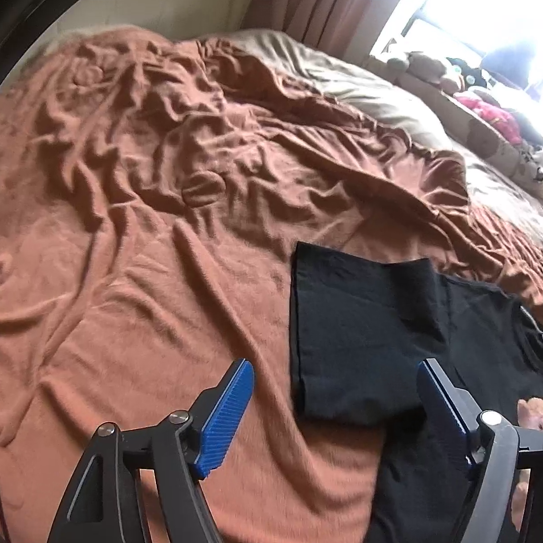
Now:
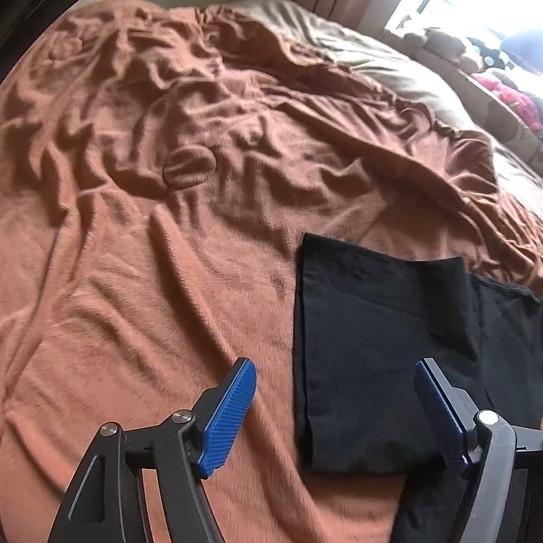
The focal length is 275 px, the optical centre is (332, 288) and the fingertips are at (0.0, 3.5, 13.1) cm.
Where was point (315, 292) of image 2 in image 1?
[306, 286]
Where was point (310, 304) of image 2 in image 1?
[302, 294]
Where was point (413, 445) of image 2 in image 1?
[389, 401]
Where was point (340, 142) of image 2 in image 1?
[325, 168]
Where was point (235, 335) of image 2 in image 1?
[245, 315]
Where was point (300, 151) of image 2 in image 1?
[293, 176]
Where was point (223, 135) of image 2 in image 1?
[230, 163]
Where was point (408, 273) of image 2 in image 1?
[382, 273]
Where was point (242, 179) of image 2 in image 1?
[247, 199]
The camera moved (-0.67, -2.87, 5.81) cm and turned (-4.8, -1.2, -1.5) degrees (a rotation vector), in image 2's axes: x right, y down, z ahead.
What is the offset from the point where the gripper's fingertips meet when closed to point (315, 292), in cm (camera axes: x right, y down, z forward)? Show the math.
Same point in image 1: (306, 286)
Lens distortion: small
With the camera's turn undone = (306, 286) rotated by (4.8, 1.2, 1.5) degrees = (312, 262)
Parallax in y = 262 - 292 = -30 px
Pixels from centre = 262 - 288 = -26 px
Depth = (focal length * move down - pixels from centre * move ahead) / parallax = (275 * (-2.87) - (-26) * 5.81) / (-30) = (-789.25 - (-151.06)) / (-30) = -638.19 / (-30) = 21.3 cm
Right of the camera = (x - centre x) * depth / focal length = (315 - 332) * 21.3 / 275 = -1.3 cm
Down from the camera = (y - centre y) * depth / focal length = (292 - 288) * 21.3 / 275 = 0.3 cm
Offset = (right, down, depth) - fingertips = (-1.3, 0.3, 21.3) - (0.0, 3.5, 13.1) = (-1.3, -3.2, 8.2) cm
Would the fingertips close on that exact spot? no
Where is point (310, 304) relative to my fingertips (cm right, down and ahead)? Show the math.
Same point in image 1: (302, 294)
Lens distortion: small
With the camera's turn undone = (302, 294) rotated by (4.8, 1.2, 1.5) degrees = (308, 270)
Parallax in y = 270 - 304 = -34 px
Pixels from centre = 270 - 288 = -18 px
Depth = (focal length * move down - pixels from centre * move ahead) / parallax = (275 * (-2.87) - (-18) * 5.81) / (-34) = (-789.25 - (-104.58)) / (-34) = -684.67 / (-34) = 20.1 cm
Right of the camera = (x - centre x) * depth / focal length = (310 - 332) * 20.1 / 275 = -1.6 cm
Down from the camera = (y - centre y) * depth / focal length = (304 - 288) * 20.1 / 275 = 1.2 cm
Offset = (right, down, depth) - fingertips = (-1.6, 1.2, 20.1) - (0.0, 3.5, 13.1) = (-1.6, -2.3, 7.0) cm
Would the fingertips close on that exact spot? no
